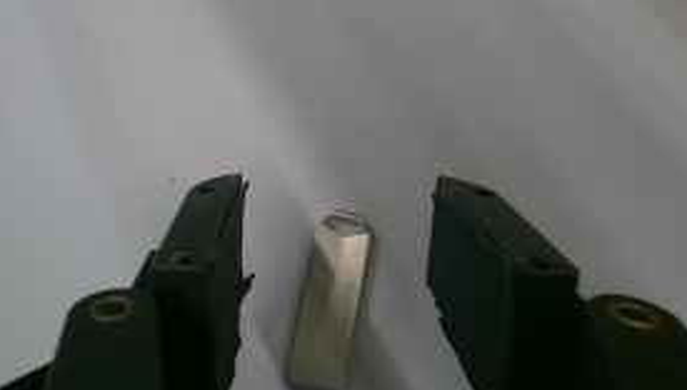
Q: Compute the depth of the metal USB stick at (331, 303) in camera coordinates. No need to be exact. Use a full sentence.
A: The range from the camera to the metal USB stick at (331, 303) is 0.12 meters.
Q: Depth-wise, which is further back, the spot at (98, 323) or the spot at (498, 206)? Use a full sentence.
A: Of the spot at (98, 323) and the spot at (498, 206), the one sitting further away is the spot at (498, 206).
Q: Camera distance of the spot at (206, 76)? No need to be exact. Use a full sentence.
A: The spot at (206, 76) has a depth from the camera of 0.14 meters.
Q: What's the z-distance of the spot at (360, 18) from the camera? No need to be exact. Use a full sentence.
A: Measured from the camera, the spot at (360, 18) is 0.15 meters away.
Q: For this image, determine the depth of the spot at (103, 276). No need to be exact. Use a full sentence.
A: From where the picture was taken, the spot at (103, 276) is about 0.12 meters away.
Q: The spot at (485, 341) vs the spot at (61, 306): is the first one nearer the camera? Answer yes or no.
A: Yes.
